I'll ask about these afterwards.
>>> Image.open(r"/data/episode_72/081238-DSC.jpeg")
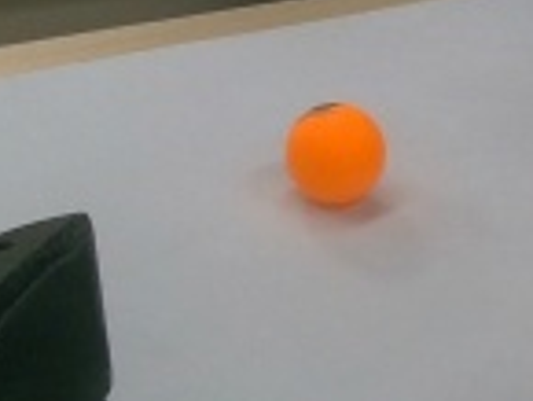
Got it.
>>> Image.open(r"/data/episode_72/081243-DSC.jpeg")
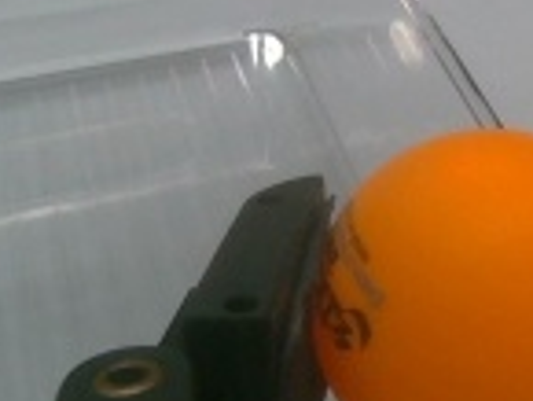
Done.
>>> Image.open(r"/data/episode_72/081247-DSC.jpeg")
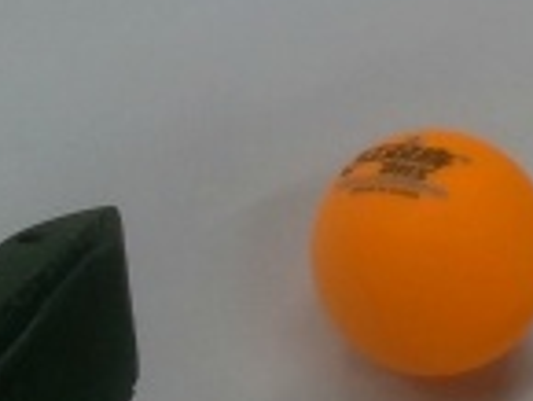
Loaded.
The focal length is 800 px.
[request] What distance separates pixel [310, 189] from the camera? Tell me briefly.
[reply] Pixel [310, 189] appears at a camera distance of 165 mm.
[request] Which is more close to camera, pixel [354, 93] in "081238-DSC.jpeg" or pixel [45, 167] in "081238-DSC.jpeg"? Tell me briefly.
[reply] Between pixel [354, 93] in "081238-DSC.jpeg" and pixel [45, 167] in "081238-DSC.jpeg", the lens is nearest to pixel [45, 167] in "081238-DSC.jpeg".
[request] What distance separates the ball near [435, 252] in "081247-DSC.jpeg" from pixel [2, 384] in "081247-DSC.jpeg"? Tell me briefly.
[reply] Pixel [2, 384] in "081247-DSC.jpeg" lies at a distance from the ball near [435, 252] in "081247-DSC.jpeg" of about 63 mm.
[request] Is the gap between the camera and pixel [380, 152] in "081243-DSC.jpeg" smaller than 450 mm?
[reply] yes
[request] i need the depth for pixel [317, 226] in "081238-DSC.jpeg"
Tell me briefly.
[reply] From the lens, pixel [317, 226] in "081238-DSC.jpeg" is about 311 mm away.
